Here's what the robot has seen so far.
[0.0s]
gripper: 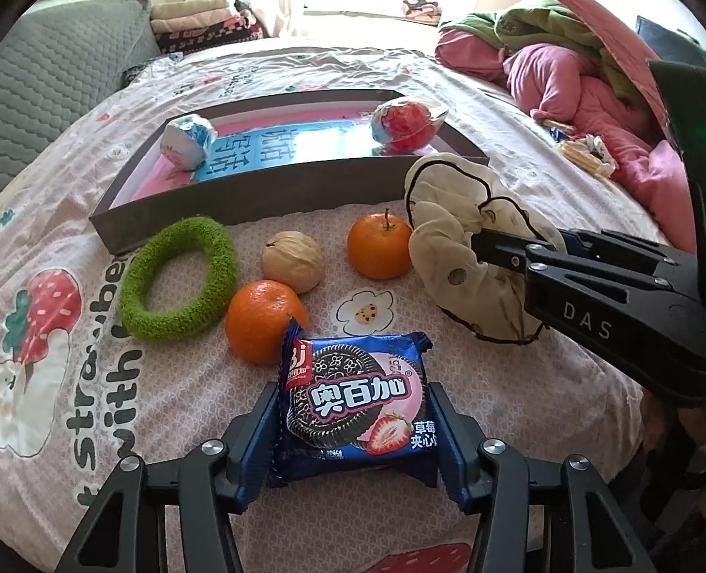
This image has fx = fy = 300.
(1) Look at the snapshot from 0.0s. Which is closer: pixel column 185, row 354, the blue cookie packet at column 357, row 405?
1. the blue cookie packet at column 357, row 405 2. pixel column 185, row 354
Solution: 1. the blue cookie packet at column 357, row 405
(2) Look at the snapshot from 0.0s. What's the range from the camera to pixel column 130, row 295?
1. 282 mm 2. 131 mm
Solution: 2. 131 mm
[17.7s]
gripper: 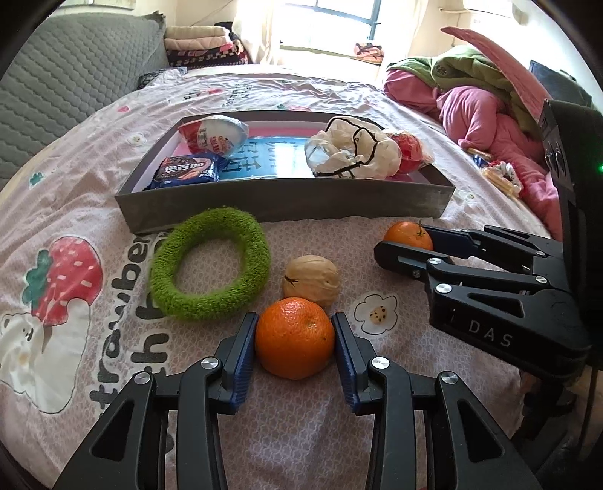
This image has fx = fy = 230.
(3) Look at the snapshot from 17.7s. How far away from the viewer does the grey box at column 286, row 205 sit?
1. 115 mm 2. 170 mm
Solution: 2. 170 mm
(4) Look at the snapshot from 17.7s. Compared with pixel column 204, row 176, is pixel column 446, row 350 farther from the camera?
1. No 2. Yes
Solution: 1. No
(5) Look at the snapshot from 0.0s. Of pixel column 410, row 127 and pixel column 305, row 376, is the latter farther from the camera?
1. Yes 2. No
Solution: 2. No
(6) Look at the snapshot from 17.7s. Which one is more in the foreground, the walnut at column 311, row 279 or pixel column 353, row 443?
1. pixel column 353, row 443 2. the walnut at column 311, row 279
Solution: 1. pixel column 353, row 443
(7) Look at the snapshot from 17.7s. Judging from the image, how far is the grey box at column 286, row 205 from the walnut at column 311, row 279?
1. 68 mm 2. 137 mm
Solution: 1. 68 mm
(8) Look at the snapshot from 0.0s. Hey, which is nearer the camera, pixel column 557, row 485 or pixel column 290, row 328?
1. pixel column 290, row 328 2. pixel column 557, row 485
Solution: 2. pixel column 557, row 485
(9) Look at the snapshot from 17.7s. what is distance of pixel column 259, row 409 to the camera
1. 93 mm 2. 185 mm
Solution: 1. 93 mm
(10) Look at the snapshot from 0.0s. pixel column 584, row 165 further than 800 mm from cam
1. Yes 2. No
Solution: 2. No
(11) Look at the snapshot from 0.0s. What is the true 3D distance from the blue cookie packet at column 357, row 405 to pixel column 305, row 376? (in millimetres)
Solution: 21 mm.
